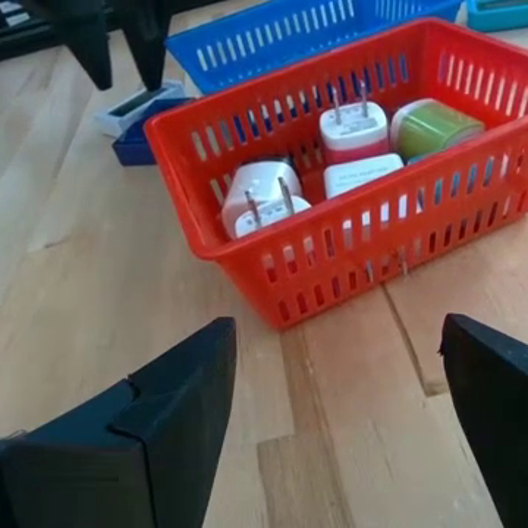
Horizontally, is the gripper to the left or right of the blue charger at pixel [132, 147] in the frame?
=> right
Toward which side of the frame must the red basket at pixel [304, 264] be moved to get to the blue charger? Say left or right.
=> left
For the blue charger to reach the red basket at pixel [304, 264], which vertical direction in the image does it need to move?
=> down
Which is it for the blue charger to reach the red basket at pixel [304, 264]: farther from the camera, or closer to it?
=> closer
